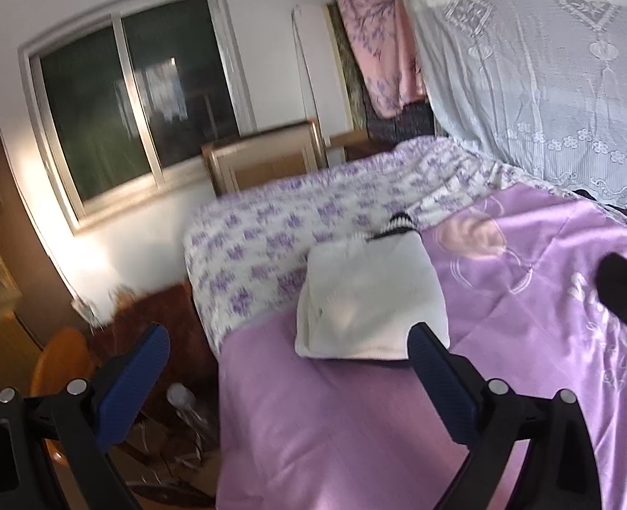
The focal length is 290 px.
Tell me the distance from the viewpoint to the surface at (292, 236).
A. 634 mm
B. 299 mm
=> A. 634 mm
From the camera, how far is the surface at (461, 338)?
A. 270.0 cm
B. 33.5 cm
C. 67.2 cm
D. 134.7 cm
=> B. 33.5 cm
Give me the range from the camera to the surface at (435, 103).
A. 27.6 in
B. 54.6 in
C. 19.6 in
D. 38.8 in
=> D. 38.8 in
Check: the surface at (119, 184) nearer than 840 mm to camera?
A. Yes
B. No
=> B. No
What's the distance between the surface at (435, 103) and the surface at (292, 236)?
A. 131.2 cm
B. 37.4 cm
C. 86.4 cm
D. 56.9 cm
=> C. 86.4 cm
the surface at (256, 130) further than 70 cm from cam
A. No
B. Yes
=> B. Yes
